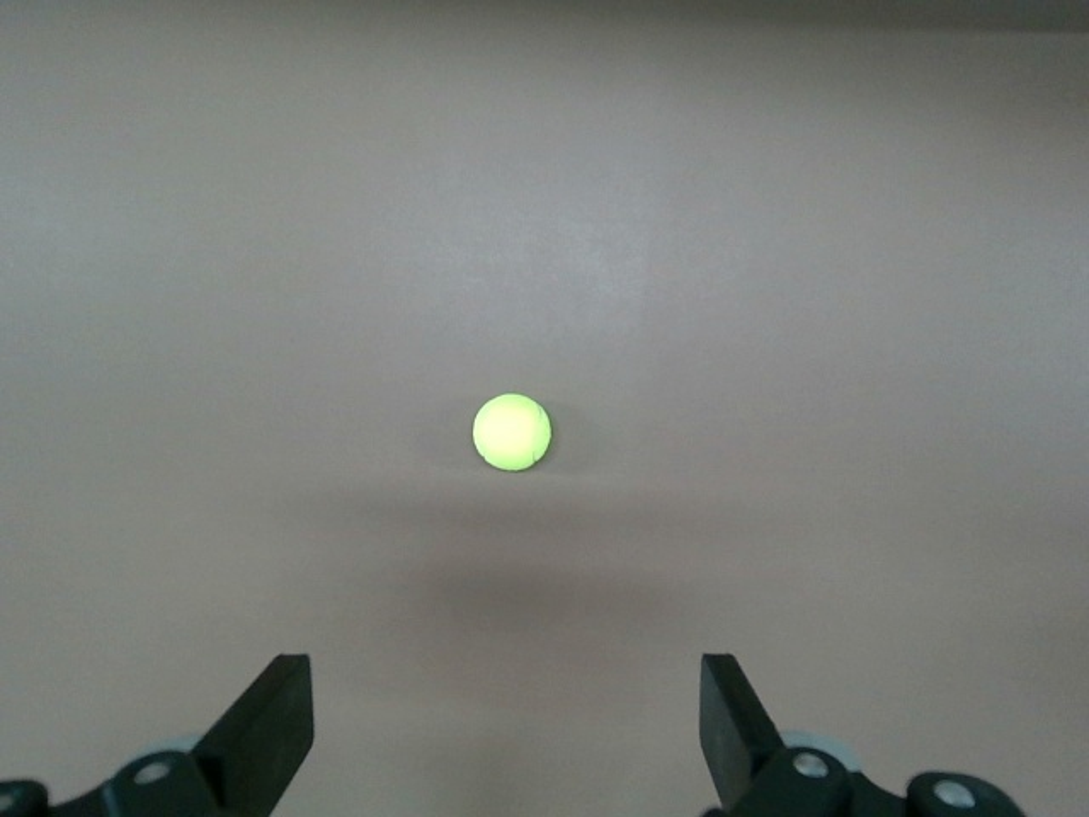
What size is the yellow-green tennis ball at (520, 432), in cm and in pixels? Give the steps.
True size ~ 6.4 cm
Endpoints: (473, 432), (550, 432)
Size in the image = 550 - 473 = 77 px
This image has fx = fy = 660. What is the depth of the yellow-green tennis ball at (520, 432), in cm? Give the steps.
Distance from the camera = focal length * true size / size in the image = 660 * 6.4 / 77 = 54.9 cm
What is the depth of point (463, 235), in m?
0.584
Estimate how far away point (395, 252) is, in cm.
58.6
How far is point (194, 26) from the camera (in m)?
0.571
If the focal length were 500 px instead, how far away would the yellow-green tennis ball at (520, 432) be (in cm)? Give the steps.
Distance from the camera = focal length * true size / size in the image = 500 * 6.4 / 77 = 41.6 cm
